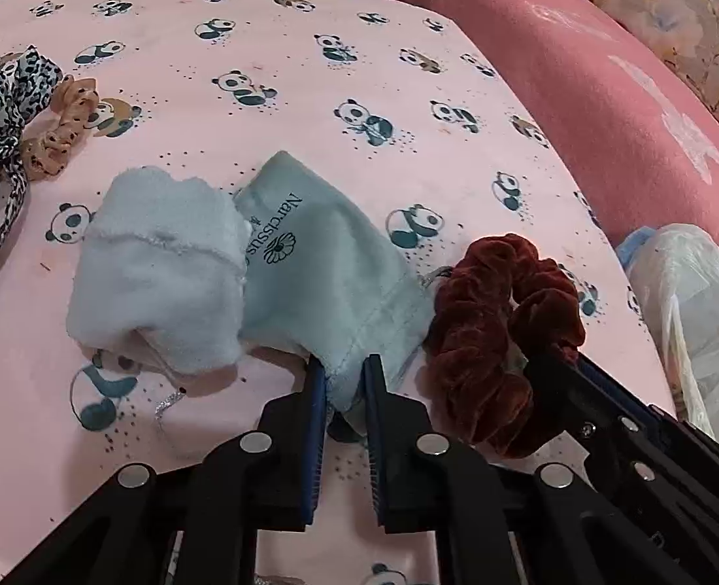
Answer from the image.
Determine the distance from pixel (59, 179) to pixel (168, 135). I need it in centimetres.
5.7 cm
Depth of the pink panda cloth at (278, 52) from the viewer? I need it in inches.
8.7 in
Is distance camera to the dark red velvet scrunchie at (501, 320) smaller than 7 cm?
no
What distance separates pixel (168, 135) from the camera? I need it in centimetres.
16.4 cm
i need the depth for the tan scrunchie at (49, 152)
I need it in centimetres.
12.9 cm
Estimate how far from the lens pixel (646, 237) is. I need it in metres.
0.285 m
